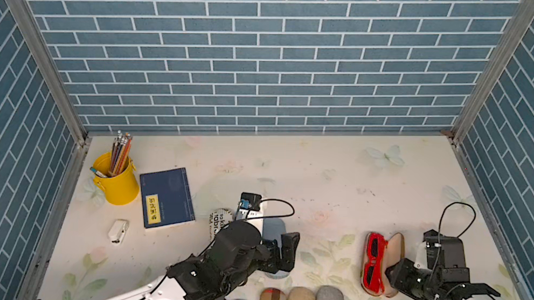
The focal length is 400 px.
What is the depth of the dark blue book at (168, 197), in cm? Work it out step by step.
Actual size ≈ 13.3 cm
Endpoints: (143, 200), (193, 194)
Apparent size = √((193 − 143)² + (200 − 194)²) = 50 px
Distance = focal length × actual size / apparent size = 400 × 13.3 / 50 = 106.4 cm
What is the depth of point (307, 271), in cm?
94.6
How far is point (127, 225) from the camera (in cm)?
101.9
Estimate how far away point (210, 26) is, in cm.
98.5
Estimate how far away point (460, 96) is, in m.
1.165
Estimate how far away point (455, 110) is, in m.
1.207
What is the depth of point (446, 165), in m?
1.174
